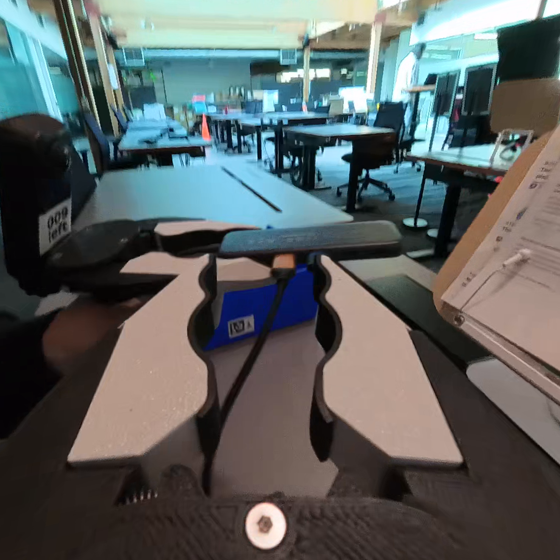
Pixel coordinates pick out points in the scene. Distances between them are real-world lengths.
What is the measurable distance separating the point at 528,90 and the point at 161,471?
83.09 inches

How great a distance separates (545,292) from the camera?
33.1cm

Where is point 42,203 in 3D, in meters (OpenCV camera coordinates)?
(-0.147, -0.047, 0.204)

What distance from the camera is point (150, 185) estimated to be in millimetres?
1435

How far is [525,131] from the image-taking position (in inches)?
66.34

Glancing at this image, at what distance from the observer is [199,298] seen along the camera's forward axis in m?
0.10

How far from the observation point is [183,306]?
3.88 inches

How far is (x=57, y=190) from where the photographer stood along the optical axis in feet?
0.71

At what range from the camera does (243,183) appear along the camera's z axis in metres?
1.44

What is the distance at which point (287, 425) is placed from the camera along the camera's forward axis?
0.38 m

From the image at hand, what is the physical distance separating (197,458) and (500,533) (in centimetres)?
5.6

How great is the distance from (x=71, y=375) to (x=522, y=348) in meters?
0.37

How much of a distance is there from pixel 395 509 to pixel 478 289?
1.232ft

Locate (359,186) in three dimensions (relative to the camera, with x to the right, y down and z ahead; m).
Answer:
(0.961, -1.153, 4.325)

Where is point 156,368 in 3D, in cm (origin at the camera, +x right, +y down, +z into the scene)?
(-2.9, 2.1, 7.8)

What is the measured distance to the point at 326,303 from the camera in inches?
4.07
